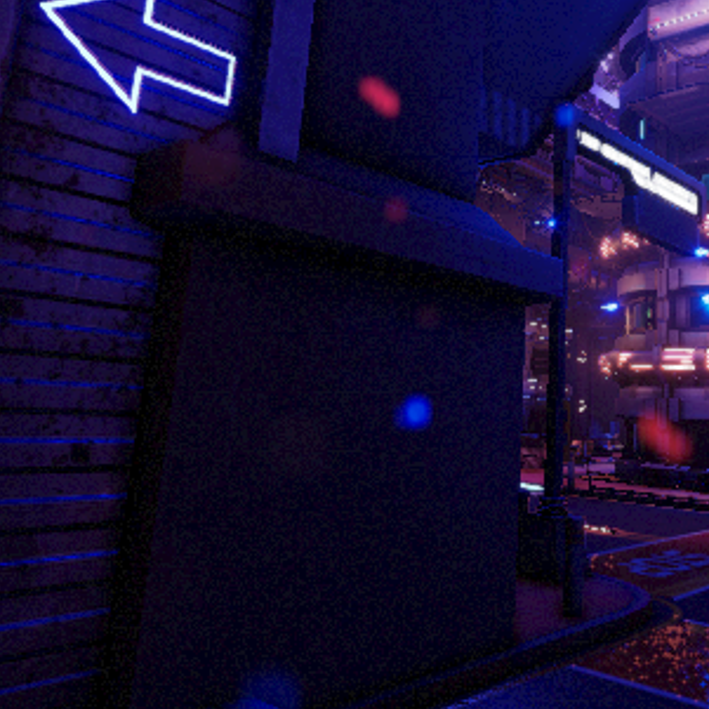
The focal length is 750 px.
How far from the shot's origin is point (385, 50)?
724 cm

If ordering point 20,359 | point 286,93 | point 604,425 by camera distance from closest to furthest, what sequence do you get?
point 20,359 < point 286,93 < point 604,425

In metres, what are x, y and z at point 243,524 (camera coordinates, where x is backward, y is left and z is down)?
(-5.84, 0.71, 1.15)

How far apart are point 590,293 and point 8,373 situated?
1874 inches

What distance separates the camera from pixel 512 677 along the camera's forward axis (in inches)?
296

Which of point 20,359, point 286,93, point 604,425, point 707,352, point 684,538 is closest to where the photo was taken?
point 20,359

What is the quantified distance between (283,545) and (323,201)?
8.48 ft

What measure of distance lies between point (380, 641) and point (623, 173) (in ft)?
31.3

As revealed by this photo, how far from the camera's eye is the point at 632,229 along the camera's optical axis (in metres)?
12.8

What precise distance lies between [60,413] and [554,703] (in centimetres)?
471

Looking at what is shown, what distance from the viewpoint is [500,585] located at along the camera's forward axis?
25.2 feet

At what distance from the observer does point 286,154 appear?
20.3ft

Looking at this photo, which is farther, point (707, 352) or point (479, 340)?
point (707, 352)

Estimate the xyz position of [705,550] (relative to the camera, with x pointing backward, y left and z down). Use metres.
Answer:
(-14.43, -6.91, 3.81)

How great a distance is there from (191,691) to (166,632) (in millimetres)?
460

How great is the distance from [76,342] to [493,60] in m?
9.03

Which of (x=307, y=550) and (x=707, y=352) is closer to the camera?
(x=307, y=550)

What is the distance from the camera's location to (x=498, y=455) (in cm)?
765

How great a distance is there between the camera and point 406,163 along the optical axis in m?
7.43

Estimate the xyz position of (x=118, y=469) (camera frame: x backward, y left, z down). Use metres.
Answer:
(-5.64, 1.50, 0.72)

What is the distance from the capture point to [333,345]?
632 cm

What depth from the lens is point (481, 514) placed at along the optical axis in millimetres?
7490

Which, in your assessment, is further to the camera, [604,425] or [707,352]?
[604,425]
